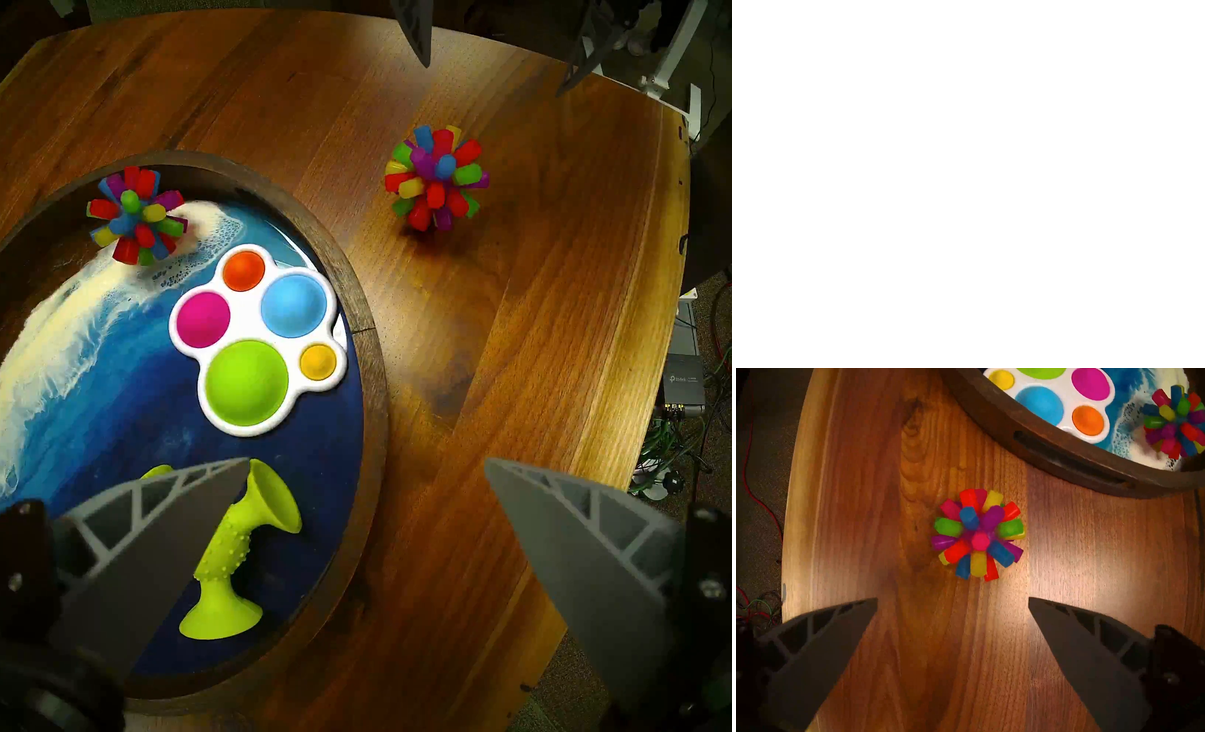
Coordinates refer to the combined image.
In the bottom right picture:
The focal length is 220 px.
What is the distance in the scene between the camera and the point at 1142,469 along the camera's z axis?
16.7cm

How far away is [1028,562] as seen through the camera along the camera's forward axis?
0.21m

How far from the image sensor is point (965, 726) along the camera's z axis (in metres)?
0.21

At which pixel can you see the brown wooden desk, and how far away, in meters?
(861, 450), 0.214 meters

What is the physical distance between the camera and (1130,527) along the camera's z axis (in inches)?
8.51

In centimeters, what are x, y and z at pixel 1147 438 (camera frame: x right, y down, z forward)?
(17.8, -10.9, 19.0)

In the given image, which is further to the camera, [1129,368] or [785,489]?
[785,489]

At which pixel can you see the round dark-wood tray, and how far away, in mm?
(1037, 437), 169 mm

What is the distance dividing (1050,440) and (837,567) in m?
0.23

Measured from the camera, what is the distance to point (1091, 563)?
0.706ft

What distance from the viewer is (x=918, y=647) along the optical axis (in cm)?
21.2

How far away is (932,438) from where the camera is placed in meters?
0.22

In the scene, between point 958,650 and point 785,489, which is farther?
point 785,489

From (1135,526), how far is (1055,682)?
0.18m

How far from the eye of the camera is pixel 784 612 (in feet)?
0.69

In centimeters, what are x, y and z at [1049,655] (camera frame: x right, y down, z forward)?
(7.8, 10.3, 21.3)

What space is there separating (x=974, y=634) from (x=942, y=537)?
104 millimetres

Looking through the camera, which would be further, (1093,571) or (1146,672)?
(1093,571)

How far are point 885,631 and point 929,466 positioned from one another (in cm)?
17.2
